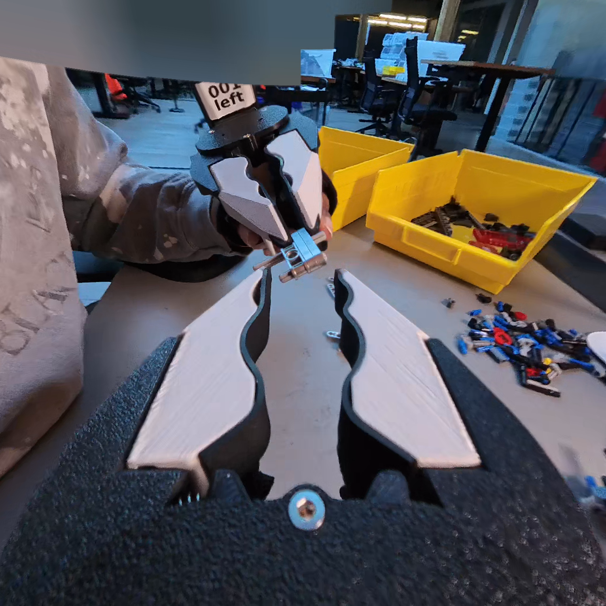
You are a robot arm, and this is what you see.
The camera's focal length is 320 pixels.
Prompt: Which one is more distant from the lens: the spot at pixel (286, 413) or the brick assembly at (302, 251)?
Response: The spot at pixel (286, 413)

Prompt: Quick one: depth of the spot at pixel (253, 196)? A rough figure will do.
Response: Approximately 18 cm

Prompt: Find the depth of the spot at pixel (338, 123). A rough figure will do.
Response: Approximately 445 cm

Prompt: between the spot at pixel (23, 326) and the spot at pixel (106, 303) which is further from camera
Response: The spot at pixel (106, 303)

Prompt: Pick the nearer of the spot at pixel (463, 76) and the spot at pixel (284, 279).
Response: The spot at pixel (284, 279)

